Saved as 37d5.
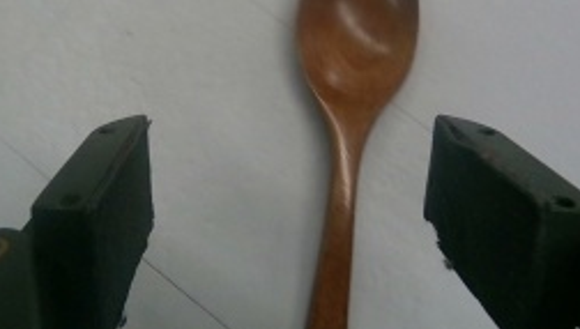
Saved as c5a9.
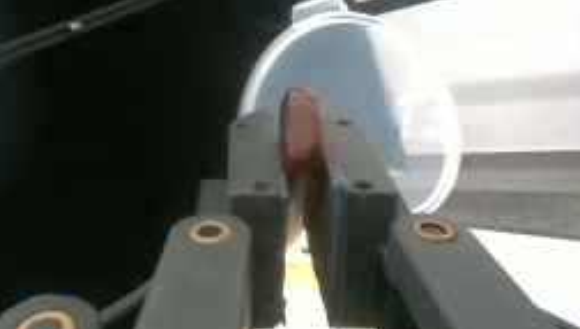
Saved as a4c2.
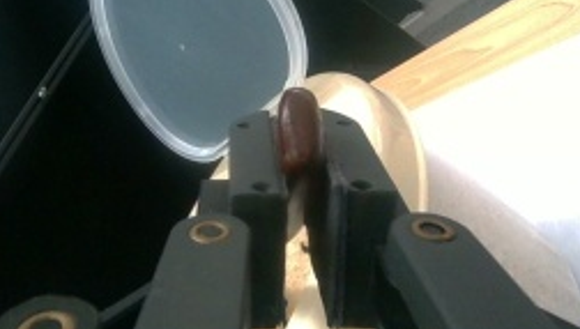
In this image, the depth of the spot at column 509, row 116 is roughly 14.0 inches.
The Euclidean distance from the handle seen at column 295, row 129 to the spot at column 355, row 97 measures 4.7 inches.
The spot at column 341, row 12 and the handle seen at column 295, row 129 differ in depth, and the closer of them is the handle seen at column 295, row 129.
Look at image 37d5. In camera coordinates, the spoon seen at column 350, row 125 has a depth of 6.7 inches.
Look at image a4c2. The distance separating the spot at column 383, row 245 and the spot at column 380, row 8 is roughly 82.7 inches.
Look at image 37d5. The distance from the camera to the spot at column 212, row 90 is 6.8 inches.
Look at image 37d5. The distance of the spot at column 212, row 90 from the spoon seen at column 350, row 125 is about 1.9 inches.
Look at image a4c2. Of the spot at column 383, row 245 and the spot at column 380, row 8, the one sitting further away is the spot at column 380, row 8.
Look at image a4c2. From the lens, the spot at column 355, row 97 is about 8.2 inches away.
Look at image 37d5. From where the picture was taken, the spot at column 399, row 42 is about 6.8 inches away.
